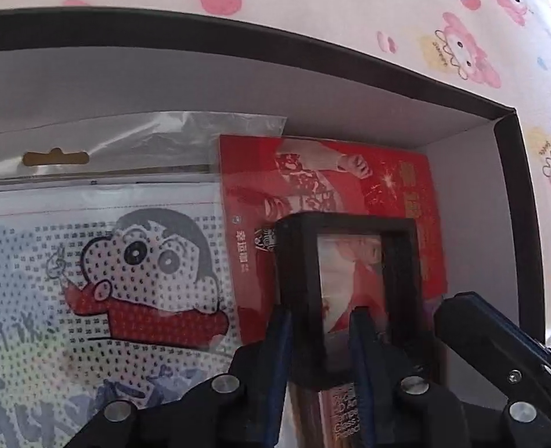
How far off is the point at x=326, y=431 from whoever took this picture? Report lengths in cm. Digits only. 14.8
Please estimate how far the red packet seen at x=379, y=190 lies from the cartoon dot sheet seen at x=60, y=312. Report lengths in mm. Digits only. 157
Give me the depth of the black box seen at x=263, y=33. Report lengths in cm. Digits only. 8.4
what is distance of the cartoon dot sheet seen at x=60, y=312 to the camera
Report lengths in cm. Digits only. 10.7
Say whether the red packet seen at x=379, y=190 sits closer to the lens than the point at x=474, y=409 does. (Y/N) N
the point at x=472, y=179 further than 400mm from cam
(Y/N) N
